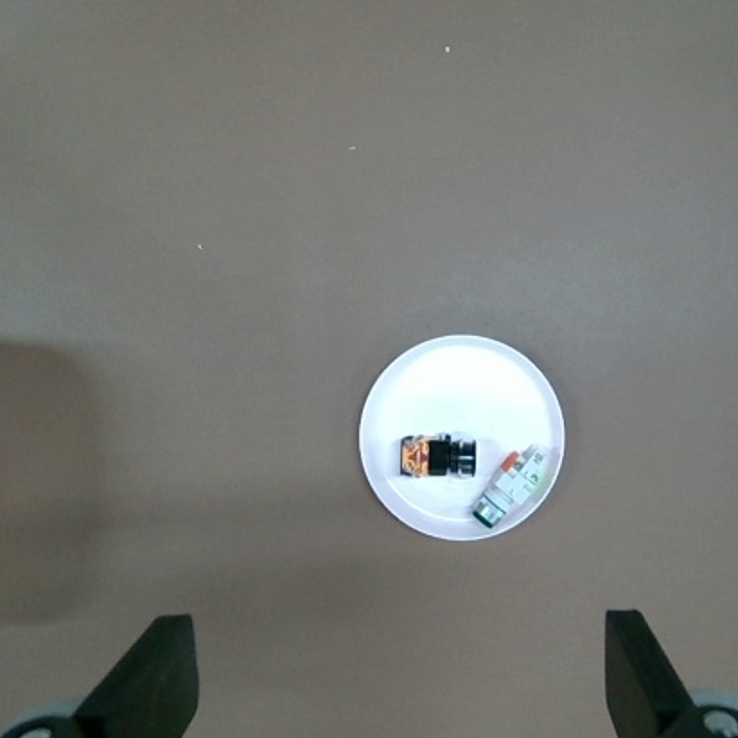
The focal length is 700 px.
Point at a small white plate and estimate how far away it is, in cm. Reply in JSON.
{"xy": [467, 386], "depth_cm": 63.8}
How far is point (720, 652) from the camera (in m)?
0.64
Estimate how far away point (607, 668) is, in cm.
14.5
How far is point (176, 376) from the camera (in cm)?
63.8
